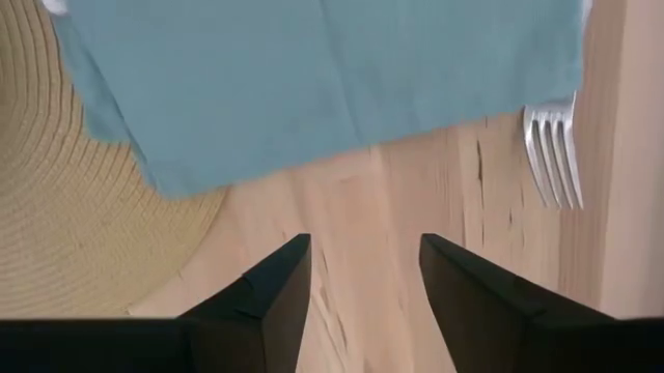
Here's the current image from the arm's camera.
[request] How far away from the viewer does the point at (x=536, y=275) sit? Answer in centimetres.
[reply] 21.7 cm
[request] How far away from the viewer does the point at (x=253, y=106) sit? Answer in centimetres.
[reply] 17.4 cm
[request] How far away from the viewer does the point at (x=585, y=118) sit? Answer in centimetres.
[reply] 18.3 cm
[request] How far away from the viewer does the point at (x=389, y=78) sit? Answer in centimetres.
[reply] 17.2 cm
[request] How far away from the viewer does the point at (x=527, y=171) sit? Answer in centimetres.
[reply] 19.3 cm
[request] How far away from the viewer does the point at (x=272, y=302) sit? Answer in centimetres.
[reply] 6.2 cm
